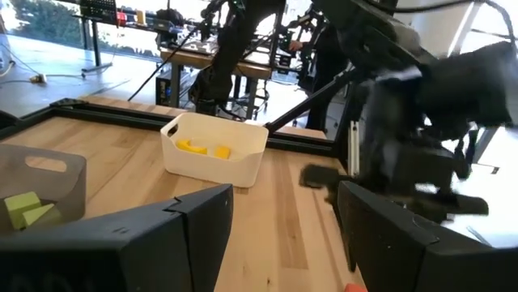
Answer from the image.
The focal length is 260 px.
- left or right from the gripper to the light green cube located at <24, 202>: Left
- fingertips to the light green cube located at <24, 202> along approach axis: 7.4 inches
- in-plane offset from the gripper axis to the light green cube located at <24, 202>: Left by 12.2 inches, down by 4.7 inches
